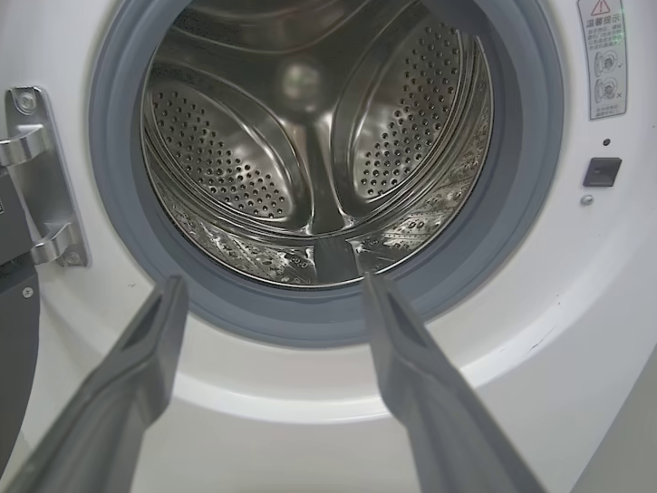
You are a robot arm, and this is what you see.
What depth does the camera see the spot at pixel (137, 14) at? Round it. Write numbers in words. twenty-seven centimetres
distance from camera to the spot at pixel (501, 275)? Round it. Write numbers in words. forty centimetres
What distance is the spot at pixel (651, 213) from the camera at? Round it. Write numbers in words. thirty-five centimetres
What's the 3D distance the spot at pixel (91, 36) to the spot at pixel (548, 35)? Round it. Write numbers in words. thirty centimetres
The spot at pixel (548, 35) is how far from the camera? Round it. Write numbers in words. thirty centimetres
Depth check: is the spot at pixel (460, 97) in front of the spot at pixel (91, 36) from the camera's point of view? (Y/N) N
